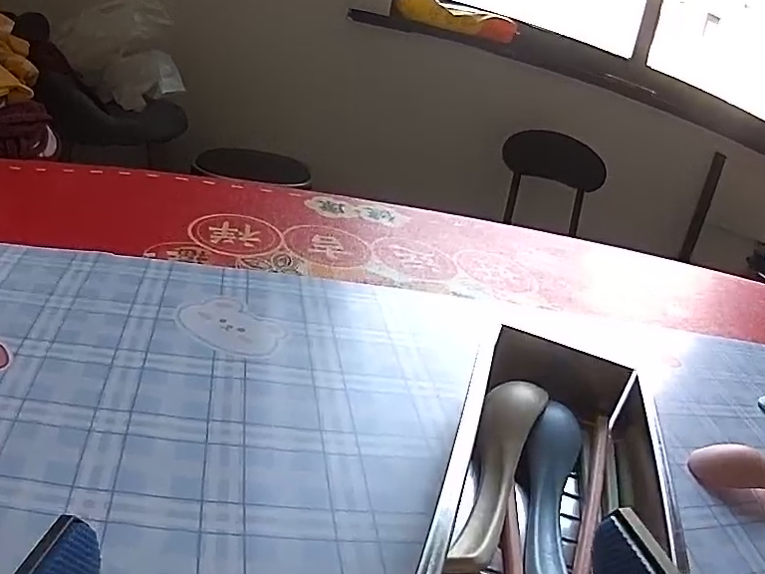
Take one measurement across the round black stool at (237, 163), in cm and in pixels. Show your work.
Physical span ≈ 22.3 cm
Edge pixels: (197, 158), (310, 173)
Span in the image = √((310 - 197)² + (173 - 158)²) = 114 px
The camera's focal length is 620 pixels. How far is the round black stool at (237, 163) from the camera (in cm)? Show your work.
Distance = focal length × physical span / span in the image = 620 × 22.3 / 114 = 121.3 cm
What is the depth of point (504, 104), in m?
1.264
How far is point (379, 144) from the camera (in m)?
1.277
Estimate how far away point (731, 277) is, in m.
0.697
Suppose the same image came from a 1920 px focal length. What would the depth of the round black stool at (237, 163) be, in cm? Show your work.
Distance = focal length × physical span / span in the image = 1920 × 22.3 / 114 = 375.6 cm
